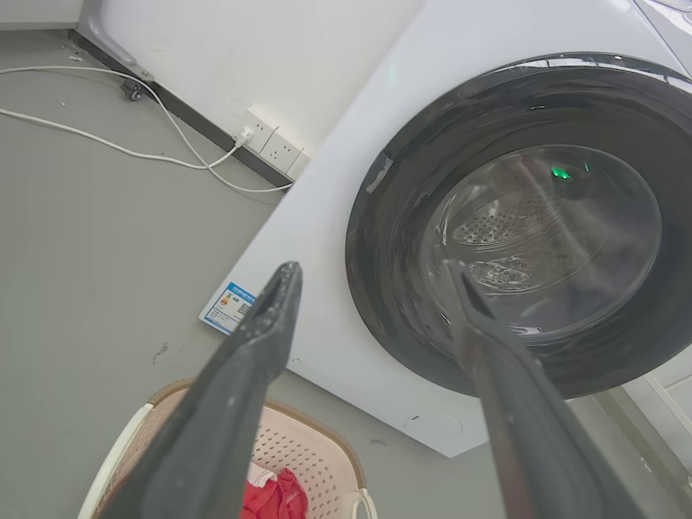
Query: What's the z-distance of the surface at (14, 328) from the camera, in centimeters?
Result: It's about 51.6 cm away.
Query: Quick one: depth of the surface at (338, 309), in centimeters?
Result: That's 57.3 cm.
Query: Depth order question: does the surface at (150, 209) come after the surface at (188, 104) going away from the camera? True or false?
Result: false
